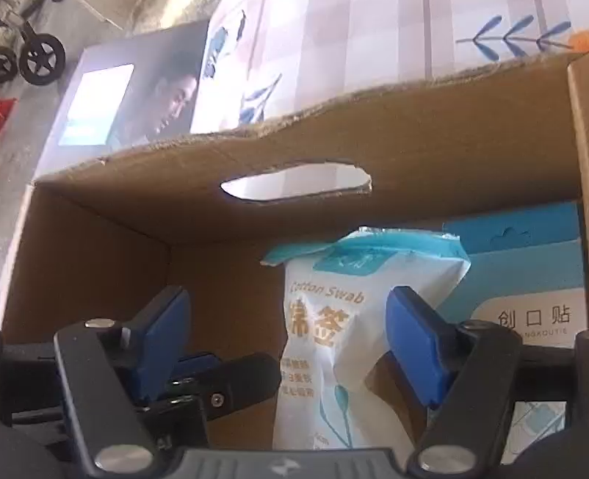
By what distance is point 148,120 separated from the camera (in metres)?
0.534

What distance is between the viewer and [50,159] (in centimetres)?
60.6

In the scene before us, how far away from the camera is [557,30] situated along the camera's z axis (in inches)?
11.23

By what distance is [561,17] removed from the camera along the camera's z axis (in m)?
0.286

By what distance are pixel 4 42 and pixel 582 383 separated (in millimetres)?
2176

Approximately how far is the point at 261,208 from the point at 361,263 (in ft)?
0.217

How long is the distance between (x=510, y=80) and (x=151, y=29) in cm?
140.2

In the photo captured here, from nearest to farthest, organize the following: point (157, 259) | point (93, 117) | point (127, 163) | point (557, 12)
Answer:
point (127, 163)
point (557, 12)
point (157, 259)
point (93, 117)

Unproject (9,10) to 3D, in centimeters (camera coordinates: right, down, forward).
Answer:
(-95.1, -73.5, 154.2)

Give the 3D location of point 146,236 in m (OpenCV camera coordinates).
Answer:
(-0.093, -0.001, 0.340)

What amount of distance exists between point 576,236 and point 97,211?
255 millimetres

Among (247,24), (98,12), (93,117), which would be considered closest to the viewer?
(247,24)

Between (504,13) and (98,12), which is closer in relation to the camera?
(504,13)

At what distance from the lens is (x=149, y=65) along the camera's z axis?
22.46 inches

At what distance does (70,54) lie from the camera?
1629mm

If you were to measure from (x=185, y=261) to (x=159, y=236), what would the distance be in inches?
0.97

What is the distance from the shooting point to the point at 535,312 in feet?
0.723

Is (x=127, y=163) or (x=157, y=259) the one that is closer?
(x=127, y=163)

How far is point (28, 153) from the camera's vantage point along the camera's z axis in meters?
1.602

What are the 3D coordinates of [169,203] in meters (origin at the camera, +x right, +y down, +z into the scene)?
(-0.066, -0.019, 0.286)

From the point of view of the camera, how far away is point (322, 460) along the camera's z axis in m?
0.061

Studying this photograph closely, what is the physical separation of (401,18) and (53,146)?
0.457 metres

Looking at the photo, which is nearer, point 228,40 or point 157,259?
point 157,259
